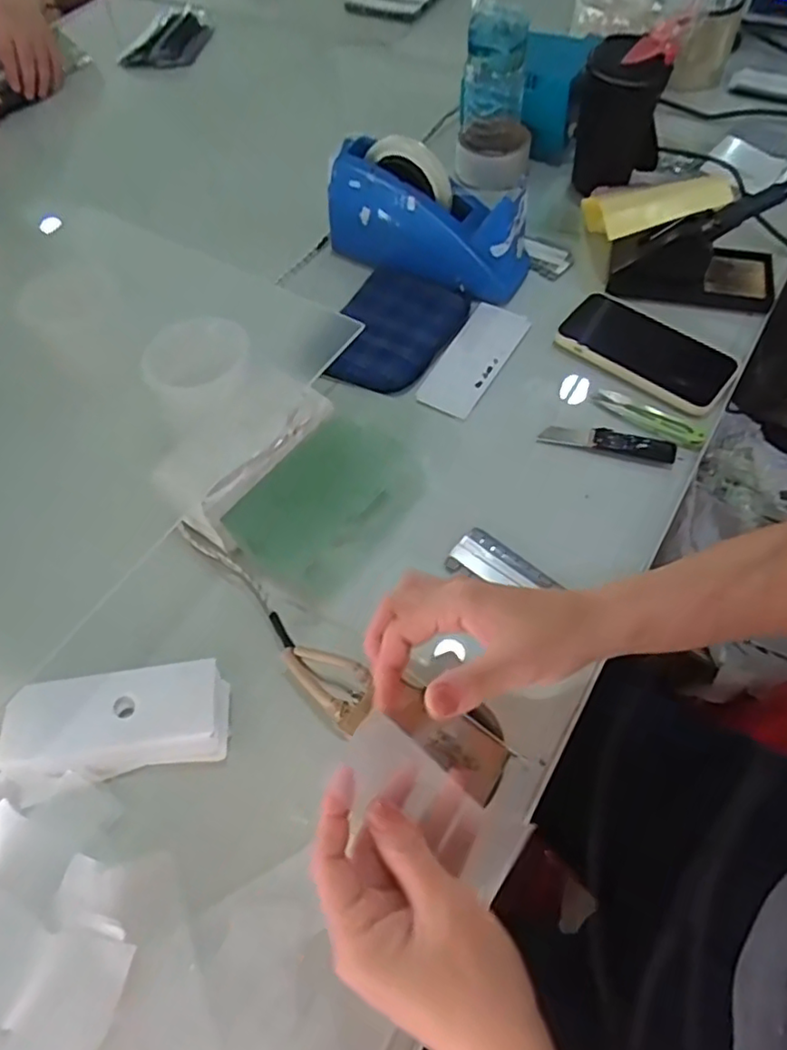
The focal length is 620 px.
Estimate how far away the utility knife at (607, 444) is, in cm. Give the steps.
Edge pixels: (543, 430), (676, 454)
Physical size parallel to the image plane ≈ 12.0 cm
Size in pixels = √((676 − 543)² + (454 − 430)²) = 135 px
Depth = focal length × physical size / size in pixels = 620 × 12.0 / 135 = 55.1 cm
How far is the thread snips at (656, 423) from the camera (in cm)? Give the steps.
Edge pixels: (592, 395), (705, 441)
Physical size parallel to the image plane ≈ 10.9 cm
Size in pixels = √((705 − 592)² + (441 − 395)²) = 122 px
Depth = focal length × physical size / size in pixels = 620 × 10.9 / 122 = 55.4 cm
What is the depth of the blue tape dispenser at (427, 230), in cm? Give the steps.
Edge pixels: (327, 191), (527, 255)
Physical size parallel to the image plane ≈ 21.4 cm
Size in pixels = √((527 − 327)² + (255 − 191)²) = 210 px
Depth = focal length × physical size / size in pixels = 620 × 21.4 / 210 = 63.2 cm
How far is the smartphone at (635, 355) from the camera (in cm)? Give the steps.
Edge pixels: (569, 314), (722, 393)
Physical size parallel to the image plane ≈ 16.2 cm
Size in pixels = √((722 − 569)² + (393 − 314)²) = 172 px
Depth = focal length × physical size / size in pixels = 620 × 16.2 / 172 = 58.4 cm
